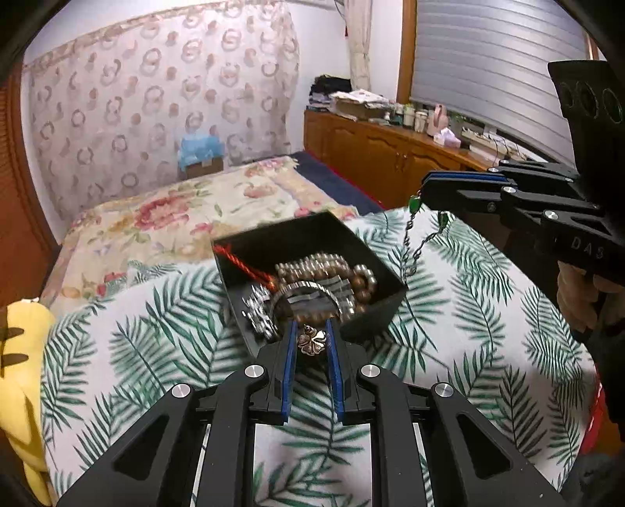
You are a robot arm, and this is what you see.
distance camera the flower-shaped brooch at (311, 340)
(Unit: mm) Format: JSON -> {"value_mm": 122}
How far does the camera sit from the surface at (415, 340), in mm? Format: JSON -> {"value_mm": 206}
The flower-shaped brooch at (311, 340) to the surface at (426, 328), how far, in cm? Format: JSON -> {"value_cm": 15.1}
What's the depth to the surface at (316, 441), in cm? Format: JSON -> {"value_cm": 14.1}
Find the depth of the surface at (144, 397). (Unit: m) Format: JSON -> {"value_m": 0.145}
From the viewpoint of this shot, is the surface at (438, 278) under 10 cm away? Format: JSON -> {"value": false}
